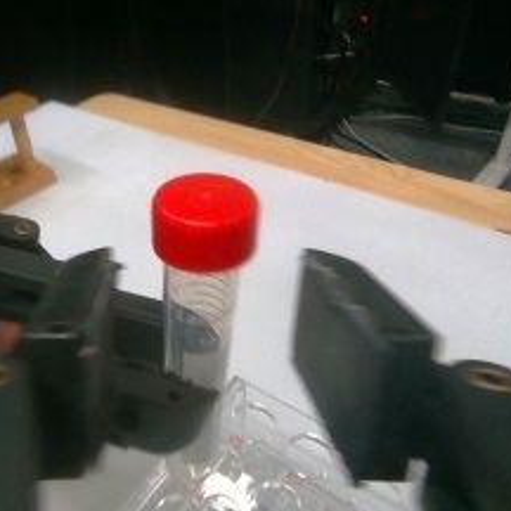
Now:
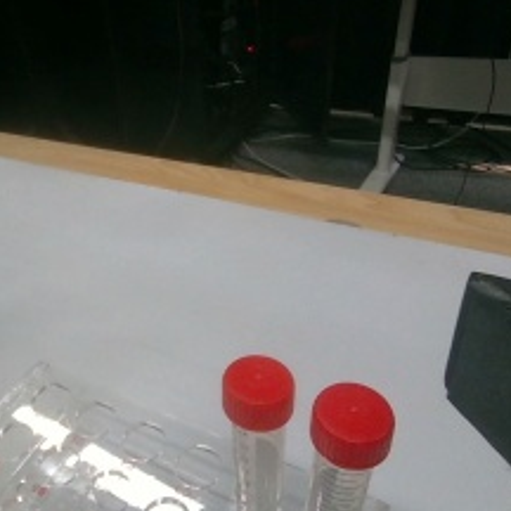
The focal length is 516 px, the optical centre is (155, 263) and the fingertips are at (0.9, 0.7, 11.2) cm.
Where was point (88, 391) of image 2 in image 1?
[293, 419]
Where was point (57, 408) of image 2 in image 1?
[259, 432]
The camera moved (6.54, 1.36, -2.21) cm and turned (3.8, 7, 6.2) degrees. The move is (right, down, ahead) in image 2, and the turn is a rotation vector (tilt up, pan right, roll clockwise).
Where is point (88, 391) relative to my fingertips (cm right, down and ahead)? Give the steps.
Match in image 1: (293, 419)
Lens distortion: small
Without the rotation = (293, 419) rotated by (-3.8, -7, -6.2) degrees = (247, 440)
Parallax in x = 247 - 88 = 159 px
Pixels from centre = 247 - 155 = 92 px
Depth = (focal length · move right - pixels from centre · move ahead) / parallax = (516 · 6.54 - 92 · (-2.21)) / 159 = (3374.64 - (-203.32)) / 159 = 3577.96 / 159 = 22.5 cm
Right of the camera = (x - centre x) · depth / focal length = (88 - 155) · 22.5 / 516 = -2.9 cm
Down from the camera = (y - centre y) · depth / focal length = (391 - 263) · 22.5 / 516 = 5.6 cm
From the fingertips = (right, down, depth) - fingertips = (-2.9, 5.6, 22.5) - (0.9, 0.7, 11.2) = (-3.8, 4.9, 11.3) cm
Would closing now pinch that exact spot? no
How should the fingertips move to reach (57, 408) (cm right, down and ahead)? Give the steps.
Match in image 1: (259, 432)
Lens distortion: small
Without the rotation = (259, 432) rotated by (-3.8, -7, -6.2) degrees = (216, 458)
Parallax in x = 216 - 57 = 159 px
Pixels from centre = 216 - 155 = 61 px
Depth = (focal length · move right - pixels from centre · move ahead) / parallax = (516 · 6.54 - 61 · (-2.21)) / 159 = (3374.64 - (-134.81)) / 159 = 3509.45 / 159 = 22.1 cm
Right of the camera = (x - centre x) · depth / focal length = (57 - 155) · 22.1 / 516 = -4.2 cm
Down from the camera = (y - centre y) · depth / focal length = (408 - 263) · 22.1 / 516 = 6.2 cm
From the fingertips = (right, down, depth) - fingertips = (-4.2, 6.2, 22.1) - (0.9, 0.7, 11.2) = (-5.1, 5.5, 10.9) cm
Would closing now pinch that exact spot? no
